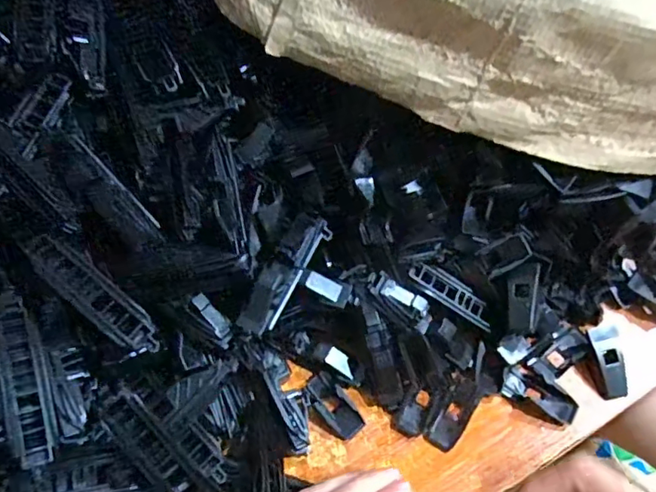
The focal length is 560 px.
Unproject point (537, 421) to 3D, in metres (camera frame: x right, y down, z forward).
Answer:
(0.120, 0.101, 0.319)

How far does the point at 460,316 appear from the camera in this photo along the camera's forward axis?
13.04 inches

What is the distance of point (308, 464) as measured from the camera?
0.313m

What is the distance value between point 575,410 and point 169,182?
26.4 cm

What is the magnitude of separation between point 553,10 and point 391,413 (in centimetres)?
22.5

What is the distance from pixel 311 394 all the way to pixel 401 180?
138 millimetres

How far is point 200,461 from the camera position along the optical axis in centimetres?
28.7

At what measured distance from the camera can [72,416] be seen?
0.257 meters

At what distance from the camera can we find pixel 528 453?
0.311 m

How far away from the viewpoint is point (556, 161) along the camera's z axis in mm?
302

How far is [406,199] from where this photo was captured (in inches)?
13.16

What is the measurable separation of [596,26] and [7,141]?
0.286 metres

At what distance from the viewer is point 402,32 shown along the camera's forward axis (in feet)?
0.907

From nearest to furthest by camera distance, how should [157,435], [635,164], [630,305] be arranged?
[157,435] < [635,164] < [630,305]

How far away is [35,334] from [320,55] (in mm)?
199

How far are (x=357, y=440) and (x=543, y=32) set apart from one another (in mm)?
233

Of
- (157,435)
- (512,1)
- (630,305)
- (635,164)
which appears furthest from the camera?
(630,305)

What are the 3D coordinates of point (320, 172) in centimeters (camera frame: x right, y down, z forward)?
(-0.4, -4.3, 33.0)

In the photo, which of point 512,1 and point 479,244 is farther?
point 479,244

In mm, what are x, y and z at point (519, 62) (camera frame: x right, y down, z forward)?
(91, -87, 265)

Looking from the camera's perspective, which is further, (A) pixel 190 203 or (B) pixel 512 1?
(A) pixel 190 203

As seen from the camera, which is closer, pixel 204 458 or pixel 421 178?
pixel 204 458

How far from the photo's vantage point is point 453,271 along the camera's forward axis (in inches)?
13.30
